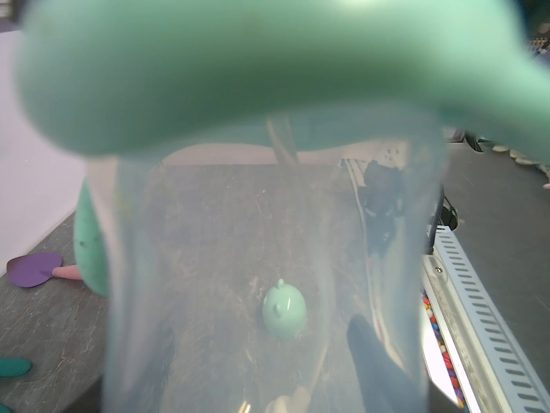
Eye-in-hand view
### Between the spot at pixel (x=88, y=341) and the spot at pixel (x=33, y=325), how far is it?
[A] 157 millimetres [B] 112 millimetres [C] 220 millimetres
[B]

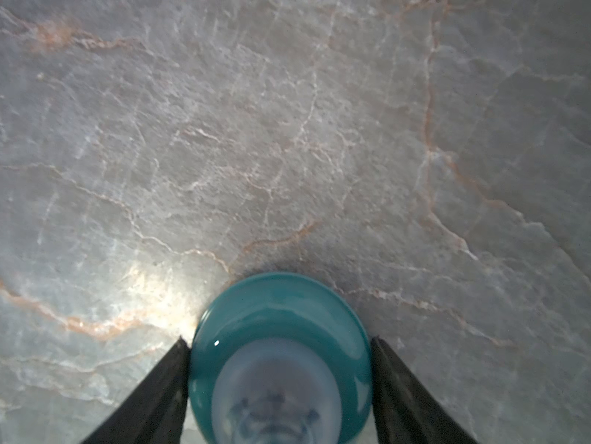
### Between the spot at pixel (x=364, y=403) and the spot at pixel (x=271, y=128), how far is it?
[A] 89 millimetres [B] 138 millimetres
[A]

